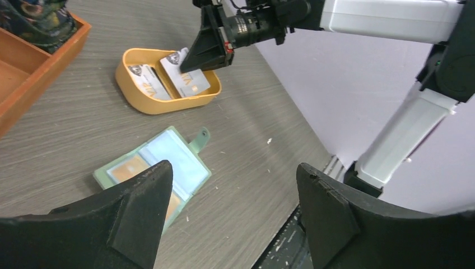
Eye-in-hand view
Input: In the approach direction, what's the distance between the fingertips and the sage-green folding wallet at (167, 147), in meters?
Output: 0.133
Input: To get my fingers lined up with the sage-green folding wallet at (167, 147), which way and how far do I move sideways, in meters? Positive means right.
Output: -0.100
